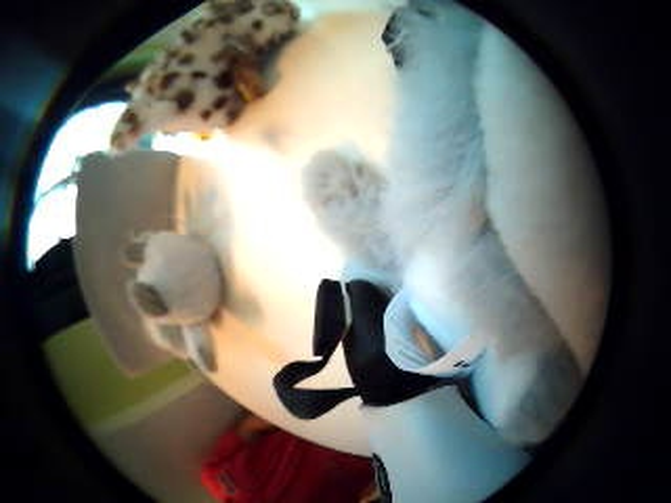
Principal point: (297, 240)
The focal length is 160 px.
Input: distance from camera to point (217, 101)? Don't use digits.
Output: sixty-two millimetres
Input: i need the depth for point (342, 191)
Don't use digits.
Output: fifty-six millimetres
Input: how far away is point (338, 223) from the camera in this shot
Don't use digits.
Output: fifty-nine millimetres
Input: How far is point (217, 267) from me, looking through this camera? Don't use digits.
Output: one hundred twelve millimetres
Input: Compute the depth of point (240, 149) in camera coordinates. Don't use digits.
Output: eighty-five millimetres
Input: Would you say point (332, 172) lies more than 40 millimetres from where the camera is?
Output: yes
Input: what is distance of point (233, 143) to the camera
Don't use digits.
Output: eighty-eight millimetres
